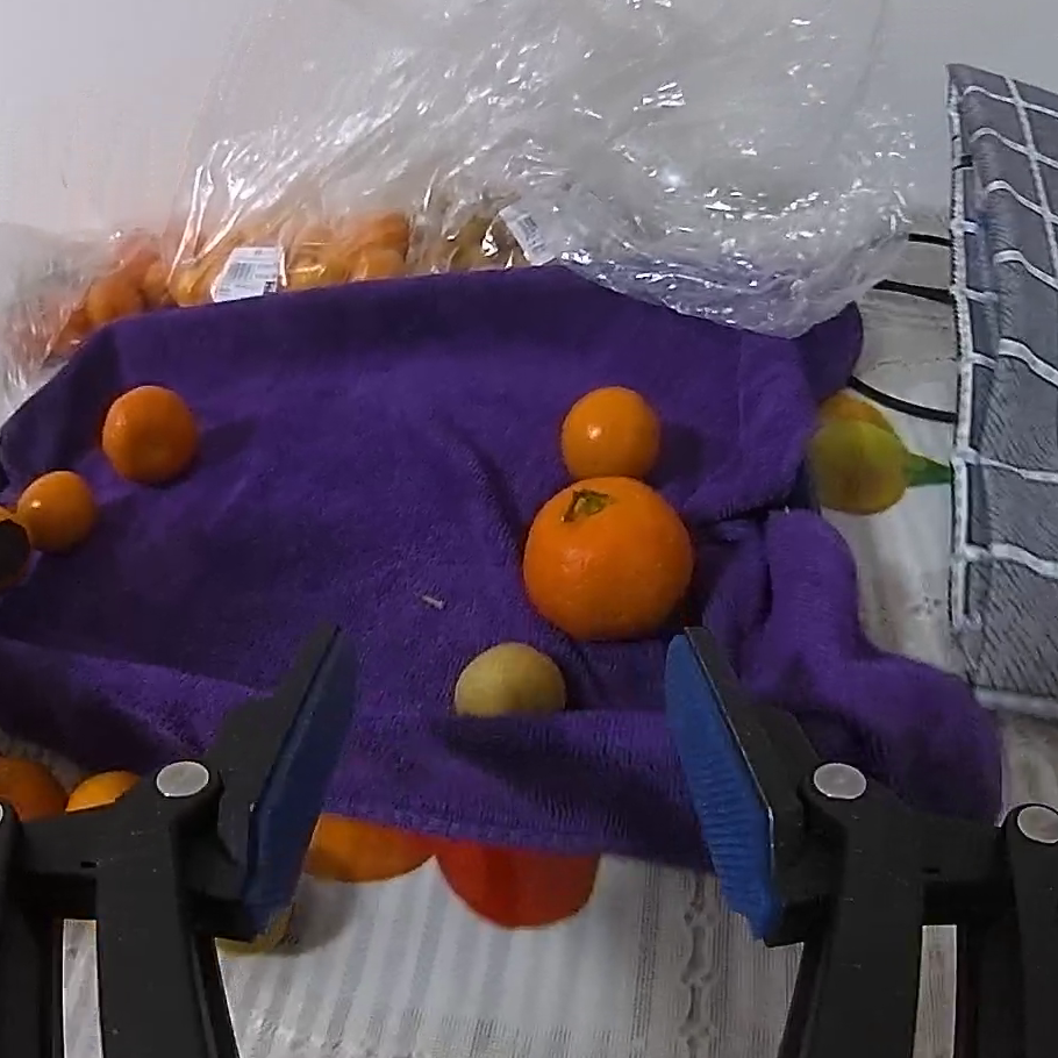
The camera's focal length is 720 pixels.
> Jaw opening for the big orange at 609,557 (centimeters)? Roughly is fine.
4 centimeters
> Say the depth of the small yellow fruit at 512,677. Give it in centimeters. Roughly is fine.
Looks like 16 centimeters.
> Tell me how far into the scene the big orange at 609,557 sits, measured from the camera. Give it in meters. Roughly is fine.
I'd estimate 0.17 meters.
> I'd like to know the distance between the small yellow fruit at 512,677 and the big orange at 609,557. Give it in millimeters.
Roughly 36 millimeters.
